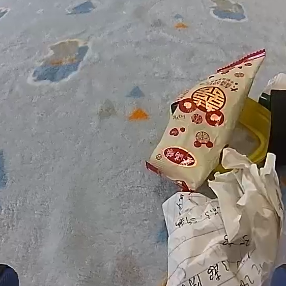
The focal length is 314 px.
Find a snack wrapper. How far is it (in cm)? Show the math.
Pixel: (204, 127)
Endpoints: (176, 99), (236, 125)
Span in pixels = √((236 - 176)² + (125 - 99)²) = 65 px
Actual span ≈ 4.0 cm
Distance = focal length · actual span / span in pixels = 314 · 4.0 / 65 = 19.3 cm
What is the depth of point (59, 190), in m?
0.196
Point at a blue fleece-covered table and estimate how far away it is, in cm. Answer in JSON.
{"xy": [42, 158], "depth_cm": 21.3}
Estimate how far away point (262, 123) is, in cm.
21.8
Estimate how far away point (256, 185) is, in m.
0.119
